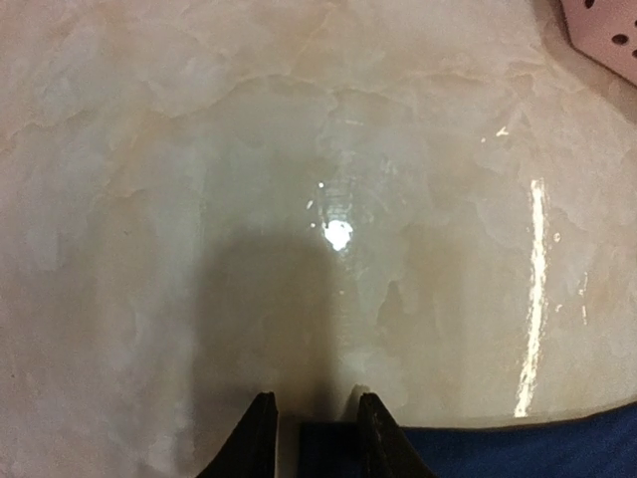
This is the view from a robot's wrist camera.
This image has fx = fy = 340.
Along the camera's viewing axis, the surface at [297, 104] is 105 mm out.
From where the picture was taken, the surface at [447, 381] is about 98 mm away.
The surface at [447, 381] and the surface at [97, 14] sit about 204 mm from each other.
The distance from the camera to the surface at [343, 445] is 95 mm.
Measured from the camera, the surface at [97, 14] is 108 mm away.
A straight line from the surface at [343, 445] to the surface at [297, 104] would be 112 mm long.
